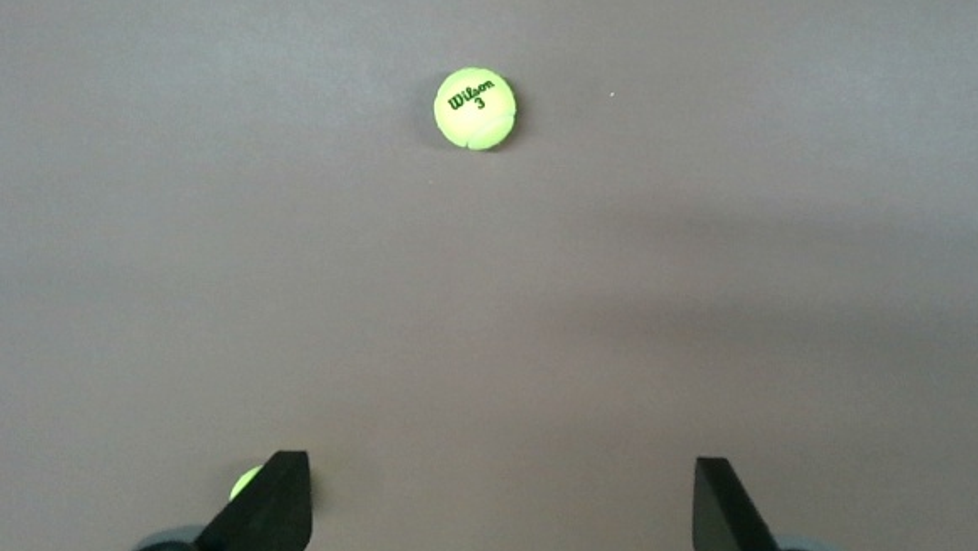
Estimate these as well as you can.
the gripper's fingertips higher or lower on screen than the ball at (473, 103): lower
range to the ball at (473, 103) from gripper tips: 41 cm
